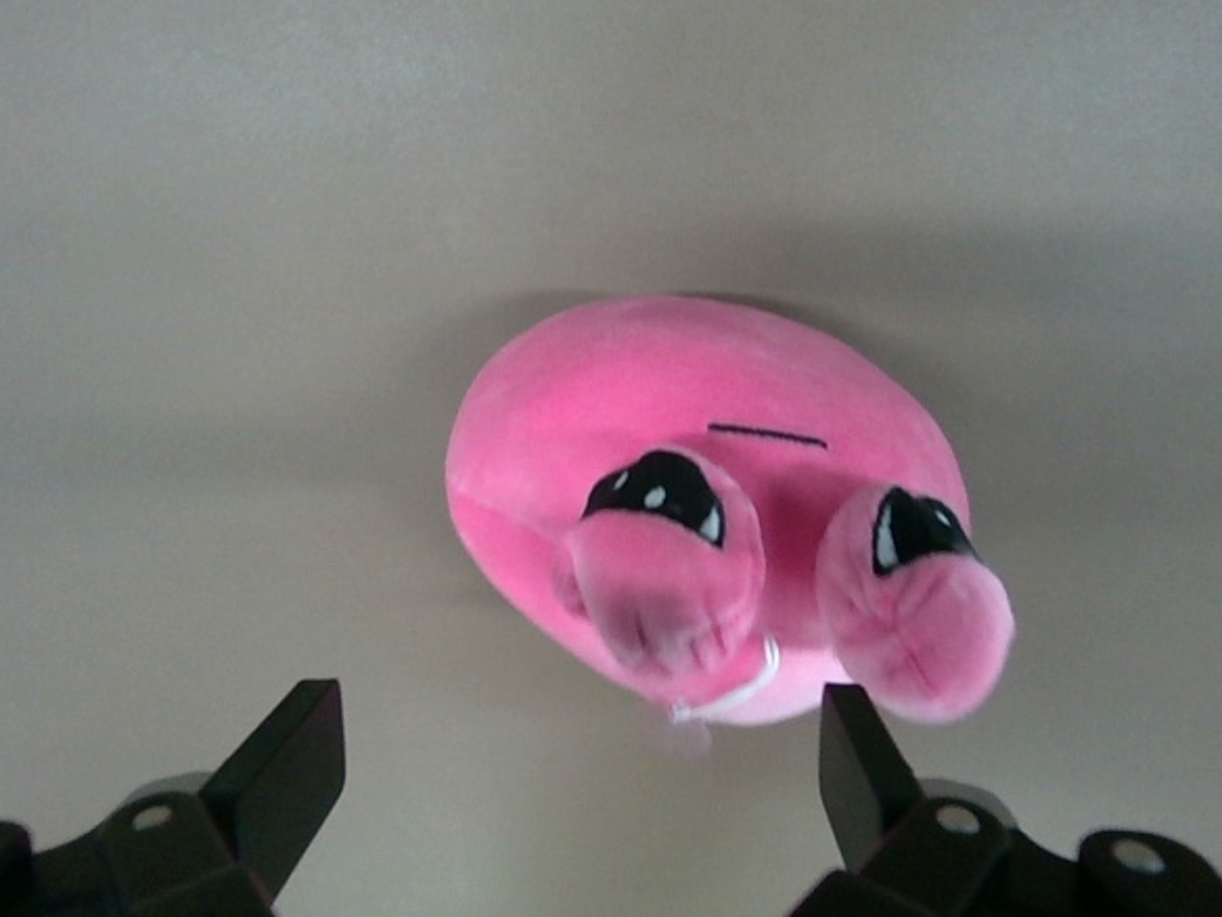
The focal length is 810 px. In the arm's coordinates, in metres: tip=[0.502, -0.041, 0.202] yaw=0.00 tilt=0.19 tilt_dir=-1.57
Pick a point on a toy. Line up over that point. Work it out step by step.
Toy: at (710, 509)
Spot straight below the gripper: (609, 433)
Offset right in the picture ≈ 0.029 m
Offset up in the picture ≈ 0.033 m (measured parallel to the ground, though from here the point appears below the landing spot)
Picture right, in the arm's axes = (cos(yaw), sin(yaw)) = (cos(0.00), sin(0.00)) = (1.000, 0.000)
Picture up, in the arm's axes = (-sin(yaw), cos(yaw)) = (0.000, 1.000)
Move = offset right × picture right + offset up × picture up = 0.029 × (1.000, 0.000) + 0.033 × (0.000, 1.000) = (0.029, 0.033) m
New position = tip + move = (0.502, -0.041) + (0.029, 0.033) = (0.531, -0.008) m
Length of the move = √(0.029² + 0.033²) = 0.044 m
Already lined up (within 0.02 m)? 0.044 ≥ 0.02, so no
